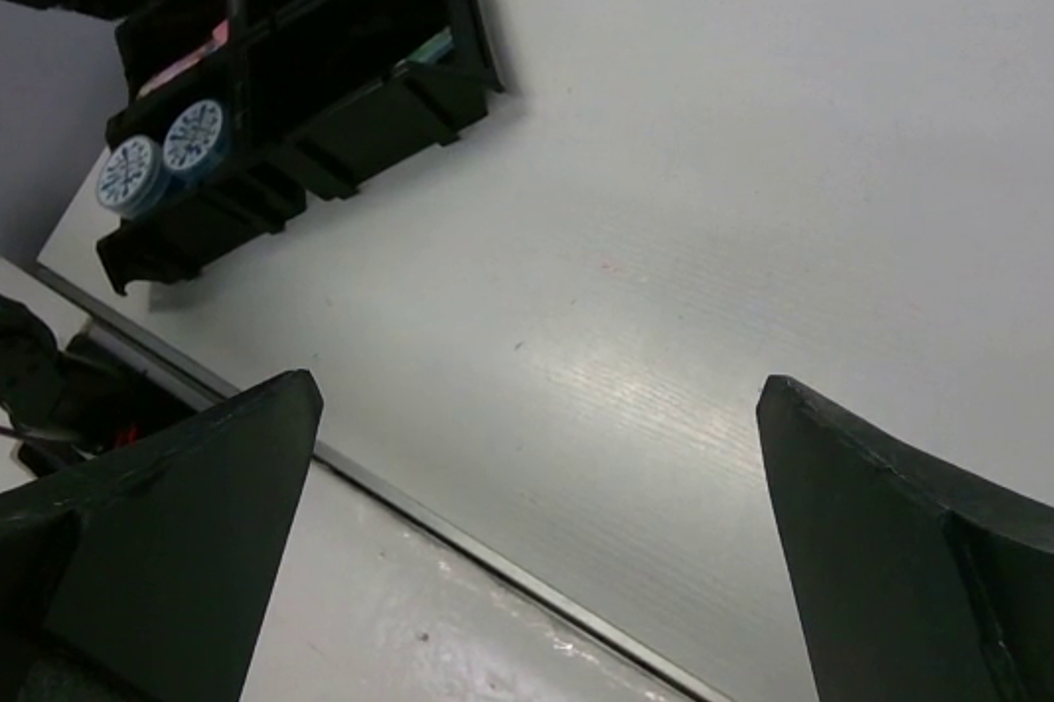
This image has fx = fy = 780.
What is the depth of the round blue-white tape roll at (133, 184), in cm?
60.2
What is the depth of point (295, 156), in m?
0.521
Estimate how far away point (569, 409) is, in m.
0.432
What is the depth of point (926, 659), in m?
0.081
